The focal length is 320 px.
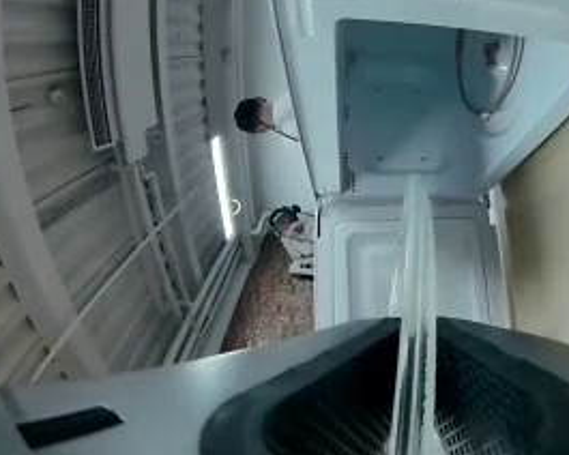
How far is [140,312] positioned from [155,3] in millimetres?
2749

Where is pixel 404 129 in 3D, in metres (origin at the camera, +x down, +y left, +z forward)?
(-0.147, -0.176, 0.452)

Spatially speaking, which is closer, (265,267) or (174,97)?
(174,97)

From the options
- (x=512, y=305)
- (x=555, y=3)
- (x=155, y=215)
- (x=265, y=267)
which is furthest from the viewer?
(x=265, y=267)

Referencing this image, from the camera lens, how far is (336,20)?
0.154m

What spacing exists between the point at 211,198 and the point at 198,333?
1.684 meters

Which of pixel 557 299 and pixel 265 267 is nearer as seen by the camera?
pixel 557 299

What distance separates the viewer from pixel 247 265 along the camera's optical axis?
479.6cm

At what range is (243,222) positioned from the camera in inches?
182.92

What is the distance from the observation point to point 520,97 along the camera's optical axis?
0.244 meters

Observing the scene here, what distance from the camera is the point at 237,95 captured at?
13.112ft

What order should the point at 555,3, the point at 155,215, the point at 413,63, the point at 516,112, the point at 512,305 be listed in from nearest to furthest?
the point at 555,3 → the point at 516,112 → the point at 512,305 → the point at 413,63 → the point at 155,215

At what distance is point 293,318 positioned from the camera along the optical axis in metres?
3.949

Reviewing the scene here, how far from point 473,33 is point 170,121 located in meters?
3.260

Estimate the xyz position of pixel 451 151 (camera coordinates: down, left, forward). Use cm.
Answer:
(-10.6, -23.5, 41.1)

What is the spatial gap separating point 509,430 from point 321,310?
34.4 cm

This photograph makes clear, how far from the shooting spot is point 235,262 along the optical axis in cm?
468.1

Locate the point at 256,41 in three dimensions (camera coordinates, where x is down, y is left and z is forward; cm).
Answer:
(-224.5, 47.4, 376.7)

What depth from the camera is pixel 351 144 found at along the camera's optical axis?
440 millimetres

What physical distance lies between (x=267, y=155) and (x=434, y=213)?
4152 mm

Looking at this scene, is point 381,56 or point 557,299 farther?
point 381,56

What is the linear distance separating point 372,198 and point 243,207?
4231 mm

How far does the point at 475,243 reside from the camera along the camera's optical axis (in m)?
0.378
